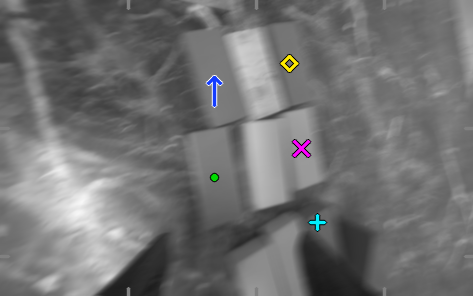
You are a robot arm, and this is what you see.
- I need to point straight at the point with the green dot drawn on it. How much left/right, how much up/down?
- Slide 1.5 cm to the left and 2.1 cm up.
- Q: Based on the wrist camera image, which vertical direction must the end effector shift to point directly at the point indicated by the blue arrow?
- Up, in the camera frame.
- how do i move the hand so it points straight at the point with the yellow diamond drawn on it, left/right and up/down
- That's 4.1 cm to the right and 8.4 cm up.
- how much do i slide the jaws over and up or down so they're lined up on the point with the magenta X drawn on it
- 5.3 cm to the right and 2.7 cm up, then it's aligned.
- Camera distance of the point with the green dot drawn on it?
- Somewhere near 11.1 cm.
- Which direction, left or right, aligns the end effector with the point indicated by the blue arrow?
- From what I can see, left.
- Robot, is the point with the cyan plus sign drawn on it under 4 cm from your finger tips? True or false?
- false
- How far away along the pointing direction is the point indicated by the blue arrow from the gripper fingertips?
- That'd be 5.8 cm.
